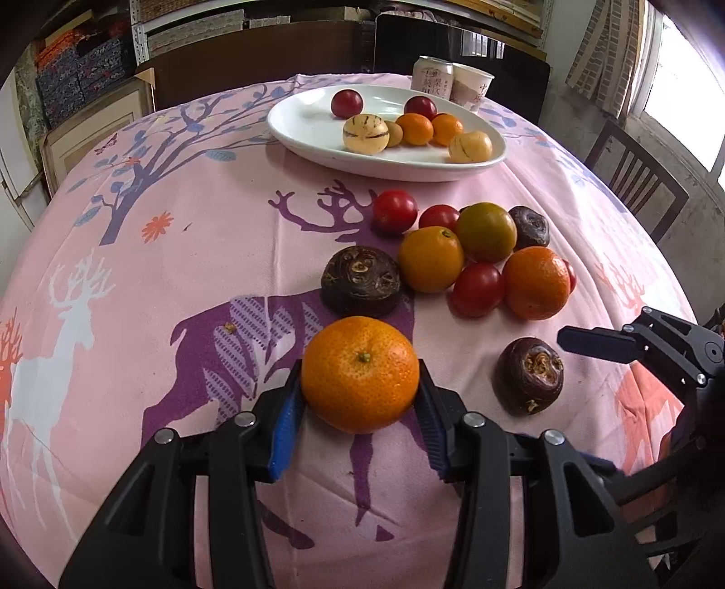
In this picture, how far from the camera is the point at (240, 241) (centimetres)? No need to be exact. approximately 17 centimetres
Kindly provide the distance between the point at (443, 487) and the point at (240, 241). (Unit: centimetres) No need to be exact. approximately 19 centimetres
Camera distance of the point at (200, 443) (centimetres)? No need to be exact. approximately 7 centimetres
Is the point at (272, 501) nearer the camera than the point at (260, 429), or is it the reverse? the point at (260, 429)
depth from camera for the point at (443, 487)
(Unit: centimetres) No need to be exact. approximately 10 centimetres
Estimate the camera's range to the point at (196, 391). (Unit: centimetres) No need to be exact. approximately 12 centimetres
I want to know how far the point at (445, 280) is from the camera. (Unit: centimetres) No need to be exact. approximately 14 centimetres
